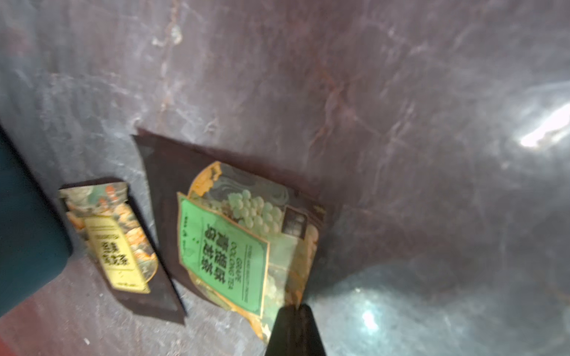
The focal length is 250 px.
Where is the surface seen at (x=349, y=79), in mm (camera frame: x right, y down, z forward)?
(17, -24, 66)

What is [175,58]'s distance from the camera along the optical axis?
88 millimetres

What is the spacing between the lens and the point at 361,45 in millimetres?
62

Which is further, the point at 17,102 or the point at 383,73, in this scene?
the point at 17,102

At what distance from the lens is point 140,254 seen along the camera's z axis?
14.4cm

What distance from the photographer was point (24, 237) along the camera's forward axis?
16.2cm

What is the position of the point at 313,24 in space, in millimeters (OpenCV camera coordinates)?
(8, -37, 65)

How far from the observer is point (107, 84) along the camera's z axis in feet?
0.359

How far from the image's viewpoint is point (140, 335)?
201 mm

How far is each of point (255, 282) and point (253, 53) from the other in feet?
0.256

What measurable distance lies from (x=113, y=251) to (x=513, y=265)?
189 millimetres

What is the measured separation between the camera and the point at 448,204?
66 mm

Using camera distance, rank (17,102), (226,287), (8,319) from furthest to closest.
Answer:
(8,319)
(17,102)
(226,287)

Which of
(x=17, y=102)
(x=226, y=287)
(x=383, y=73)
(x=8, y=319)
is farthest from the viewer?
(x=8, y=319)

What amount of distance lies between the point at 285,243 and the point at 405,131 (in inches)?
2.04

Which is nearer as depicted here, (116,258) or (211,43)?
(211,43)

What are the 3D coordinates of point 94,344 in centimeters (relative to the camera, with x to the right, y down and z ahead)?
(-20.1, 16.5, 27.0)

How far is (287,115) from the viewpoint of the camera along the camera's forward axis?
7.7 centimetres

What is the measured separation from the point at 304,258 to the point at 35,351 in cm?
63.8

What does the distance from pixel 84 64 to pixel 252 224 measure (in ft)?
0.323

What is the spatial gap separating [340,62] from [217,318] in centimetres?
13.6

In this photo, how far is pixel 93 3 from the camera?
96 mm
